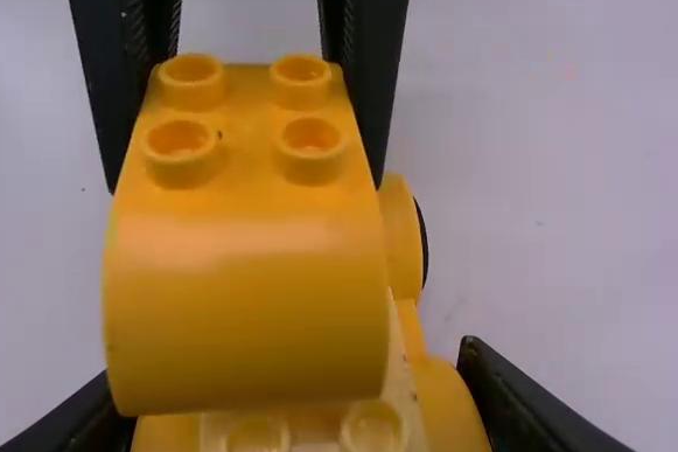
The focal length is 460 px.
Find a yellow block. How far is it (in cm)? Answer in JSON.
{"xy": [246, 273], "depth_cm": 5.3}
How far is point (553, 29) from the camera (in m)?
0.207
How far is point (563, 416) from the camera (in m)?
0.061
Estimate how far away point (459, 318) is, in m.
0.117
